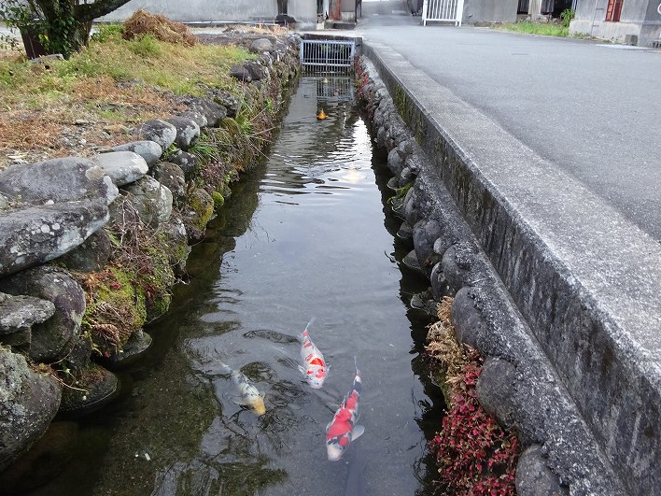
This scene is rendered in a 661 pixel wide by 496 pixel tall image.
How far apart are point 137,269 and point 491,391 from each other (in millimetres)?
2784

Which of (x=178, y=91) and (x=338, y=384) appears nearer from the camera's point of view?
(x=338, y=384)

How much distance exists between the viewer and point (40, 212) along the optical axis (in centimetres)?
310

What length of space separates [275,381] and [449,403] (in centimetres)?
127

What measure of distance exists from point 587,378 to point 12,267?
2.80 metres

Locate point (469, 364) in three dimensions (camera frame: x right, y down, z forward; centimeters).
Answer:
(77, 65, 291)

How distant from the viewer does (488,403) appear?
2.53 metres

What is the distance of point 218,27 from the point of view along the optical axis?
60.5 ft

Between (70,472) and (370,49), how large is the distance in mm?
13101

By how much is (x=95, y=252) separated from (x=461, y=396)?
255cm

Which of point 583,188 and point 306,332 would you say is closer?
point 583,188

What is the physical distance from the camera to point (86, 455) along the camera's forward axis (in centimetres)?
306

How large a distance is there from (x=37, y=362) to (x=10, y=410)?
424 mm

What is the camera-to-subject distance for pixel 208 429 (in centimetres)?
330

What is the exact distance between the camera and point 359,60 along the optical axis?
16.2 metres

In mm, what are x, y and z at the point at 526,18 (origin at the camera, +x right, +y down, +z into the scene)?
(11398, -13376, 30782)

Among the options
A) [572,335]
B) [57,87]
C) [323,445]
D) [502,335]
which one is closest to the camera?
[572,335]

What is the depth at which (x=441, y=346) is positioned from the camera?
10.9 feet

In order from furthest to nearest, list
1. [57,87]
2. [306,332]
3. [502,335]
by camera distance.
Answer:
1. [57,87]
2. [306,332]
3. [502,335]

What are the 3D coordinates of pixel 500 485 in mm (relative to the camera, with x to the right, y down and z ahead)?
(747, 1040, 2298)

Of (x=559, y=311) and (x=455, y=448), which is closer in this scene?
(x=559, y=311)

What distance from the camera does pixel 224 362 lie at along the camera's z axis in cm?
391

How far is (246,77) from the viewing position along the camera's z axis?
30.7 feet
